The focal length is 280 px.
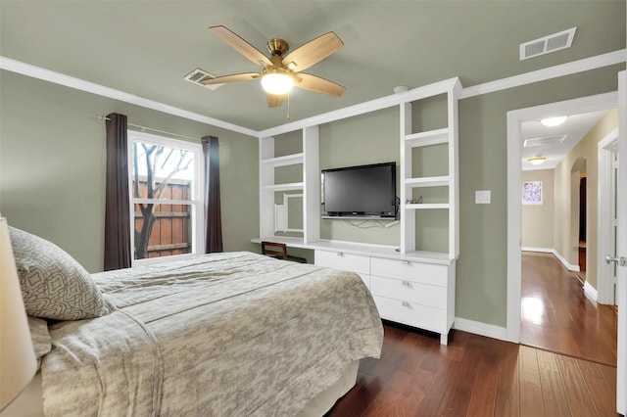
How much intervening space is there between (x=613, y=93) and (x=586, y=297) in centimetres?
298

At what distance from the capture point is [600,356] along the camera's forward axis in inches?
91.6

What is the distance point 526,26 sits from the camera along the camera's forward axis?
1.95 meters

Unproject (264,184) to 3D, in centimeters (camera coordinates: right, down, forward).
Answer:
(-81, -39, 452)

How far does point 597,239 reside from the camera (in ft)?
12.0

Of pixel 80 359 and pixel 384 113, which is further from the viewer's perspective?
pixel 384 113

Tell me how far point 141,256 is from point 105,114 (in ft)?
5.37

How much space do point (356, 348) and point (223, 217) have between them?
281 centimetres

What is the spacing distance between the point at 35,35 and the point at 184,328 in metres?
2.55

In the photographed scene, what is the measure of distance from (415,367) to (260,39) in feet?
9.41

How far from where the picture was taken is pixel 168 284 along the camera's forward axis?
1667mm

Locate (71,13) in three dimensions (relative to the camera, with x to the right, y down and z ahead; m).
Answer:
(-1.62, -1.30, 1.84)

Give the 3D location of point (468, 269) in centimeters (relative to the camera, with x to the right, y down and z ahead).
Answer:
(164, 65, 291)

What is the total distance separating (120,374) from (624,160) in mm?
2637

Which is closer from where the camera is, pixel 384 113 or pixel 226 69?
pixel 226 69

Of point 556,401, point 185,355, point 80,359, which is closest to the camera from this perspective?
point 80,359

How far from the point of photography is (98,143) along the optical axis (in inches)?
113

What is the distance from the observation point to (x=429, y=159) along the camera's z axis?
10.2 feet

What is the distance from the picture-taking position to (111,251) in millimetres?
2842

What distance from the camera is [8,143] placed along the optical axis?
7.79ft

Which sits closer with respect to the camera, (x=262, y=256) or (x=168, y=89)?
(x=262, y=256)

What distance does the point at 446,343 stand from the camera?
259 cm

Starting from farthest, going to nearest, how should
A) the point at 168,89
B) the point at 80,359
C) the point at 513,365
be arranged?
the point at 168,89
the point at 513,365
the point at 80,359
